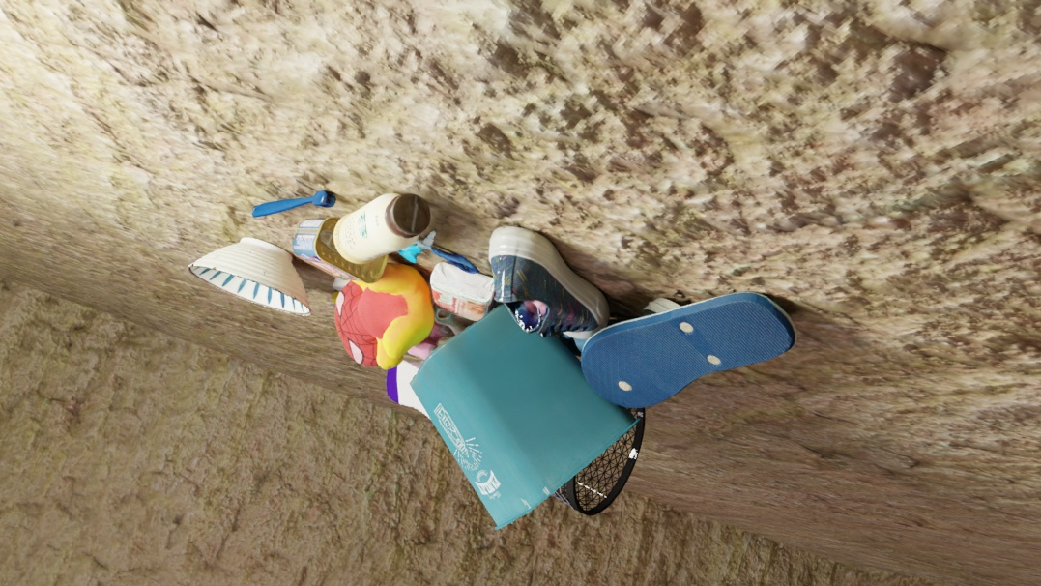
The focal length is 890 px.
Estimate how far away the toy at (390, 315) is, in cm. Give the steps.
Edge pixels: (390, 261), (389, 369)
Physical size across the view ≈ 14.3 cm
Size in the image = √((390 - 389)² + (369 - 261)²) = 108 px
Distance = focal length · physical size / size in the image = 890 · 14.3 / 108 = 117.8 cm
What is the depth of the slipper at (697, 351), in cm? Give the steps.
Edge pixels: (586, 380), (786, 314)
Physical size across the view ≈ 22.4 cm
Size in the image = √((786 - 586)² + (380 - 314)²) = 211 px
Distance = focal length · physical size / size in the image = 890 · 22.4 / 211 = 94.5 cm
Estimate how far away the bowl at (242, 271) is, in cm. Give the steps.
Edge pixels: (188, 266), (310, 310)
Physical size across the view ≈ 18.3 cm
Size in the image = √((310 - 188)² + (310 - 266)²) = 130 px
Distance = focal length · physical size / size in the image = 890 · 18.3 / 130 = 125.3 cm
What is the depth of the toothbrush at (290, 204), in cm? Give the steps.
Edge pixels: (252, 209), (335, 197)
Physical size across the view ≈ 9.5 cm
Size in the image = √((335 - 252)² + (209 - 197)²) = 84 px
Distance = focal length · physical size / size in the image = 890 · 9.5 / 84 = 100.7 cm
